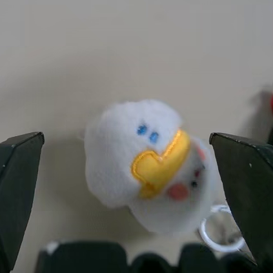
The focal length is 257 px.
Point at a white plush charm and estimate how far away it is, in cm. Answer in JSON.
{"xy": [148, 162], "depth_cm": 10.8}
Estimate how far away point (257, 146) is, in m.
0.078
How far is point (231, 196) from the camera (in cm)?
8.7
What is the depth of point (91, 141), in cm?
11.8
